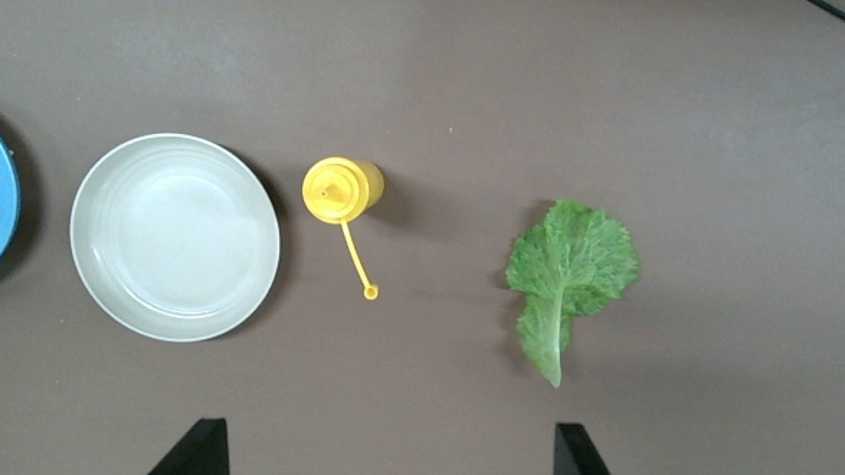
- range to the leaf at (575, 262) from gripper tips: 392 mm
